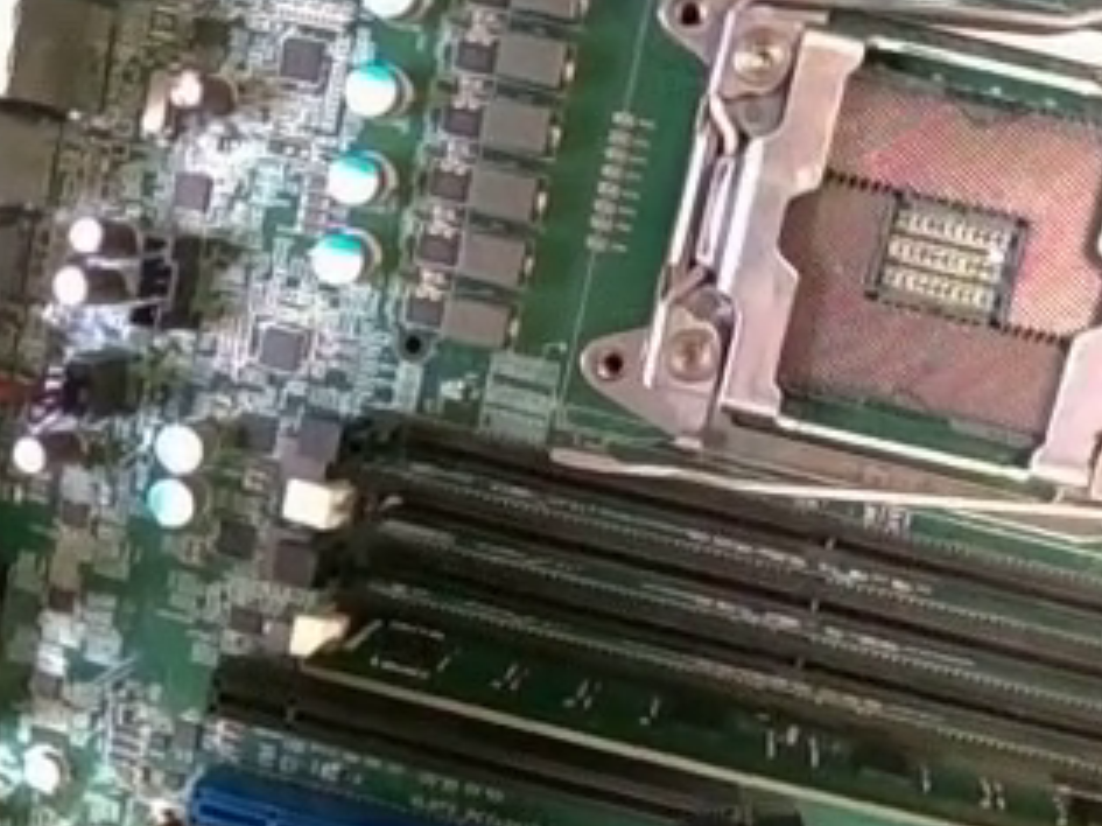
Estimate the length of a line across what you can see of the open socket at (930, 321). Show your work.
Physical span ≈ 7.4 cm
Edge pixels: (902, 492), (983, 5)
Span in the image = √((983 − 902)² + (492 − 5)²) = 494 px
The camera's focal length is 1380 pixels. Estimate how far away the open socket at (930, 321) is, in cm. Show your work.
Depth = focal length × physical span / span in the image = 1380 × 7.4 / 494 = 20.7 cm
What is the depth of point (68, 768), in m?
0.242
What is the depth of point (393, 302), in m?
0.223
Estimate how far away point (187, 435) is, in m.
0.222
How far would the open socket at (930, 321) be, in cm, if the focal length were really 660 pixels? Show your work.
Depth = focal length × physical span / span in the image = 660 × 7.4 / 494 = 9.9 cm
